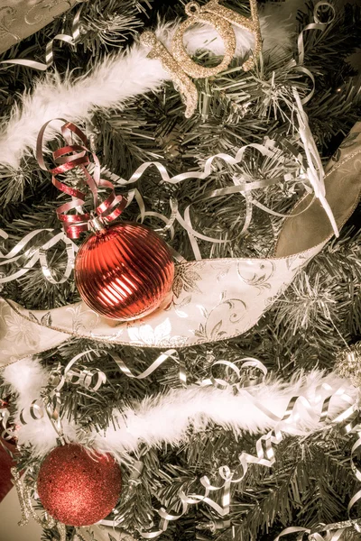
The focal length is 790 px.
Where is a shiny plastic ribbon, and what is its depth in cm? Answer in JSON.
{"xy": [262, 442], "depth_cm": 65.7}
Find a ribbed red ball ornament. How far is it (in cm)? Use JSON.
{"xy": [124, 270], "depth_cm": 53.2}
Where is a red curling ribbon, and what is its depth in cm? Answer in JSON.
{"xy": [93, 181], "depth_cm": 54.1}
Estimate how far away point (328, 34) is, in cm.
59.6
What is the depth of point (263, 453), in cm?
64.5
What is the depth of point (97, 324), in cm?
60.5
